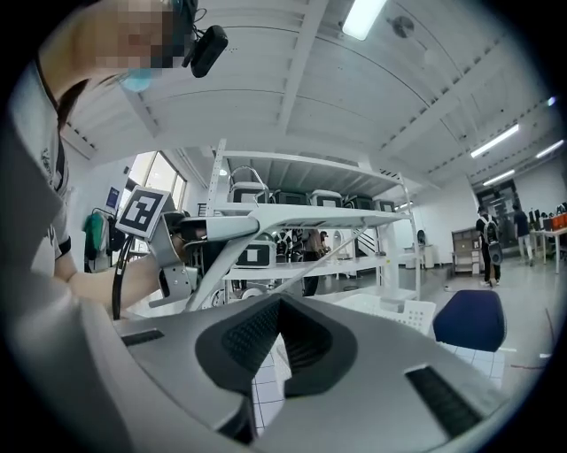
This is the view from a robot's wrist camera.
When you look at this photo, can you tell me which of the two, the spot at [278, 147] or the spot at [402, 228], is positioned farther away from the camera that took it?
The spot at [402, 228].
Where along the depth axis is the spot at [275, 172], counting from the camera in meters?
1.1 m.
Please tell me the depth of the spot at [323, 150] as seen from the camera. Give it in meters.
1.8 m.
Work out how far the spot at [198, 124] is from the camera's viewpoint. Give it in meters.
1.4 m.
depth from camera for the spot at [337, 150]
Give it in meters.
1.8 m.
